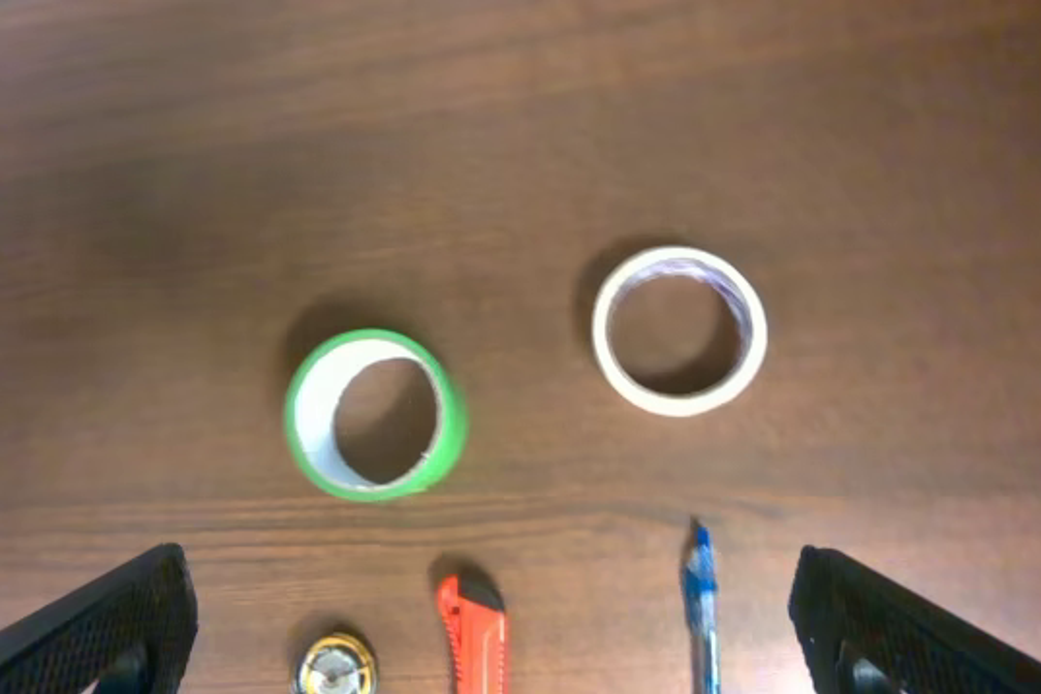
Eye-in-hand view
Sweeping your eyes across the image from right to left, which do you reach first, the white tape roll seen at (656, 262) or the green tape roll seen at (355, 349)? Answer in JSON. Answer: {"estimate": "the white tape roll"}
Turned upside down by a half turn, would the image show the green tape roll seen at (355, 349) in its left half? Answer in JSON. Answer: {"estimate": "no"}
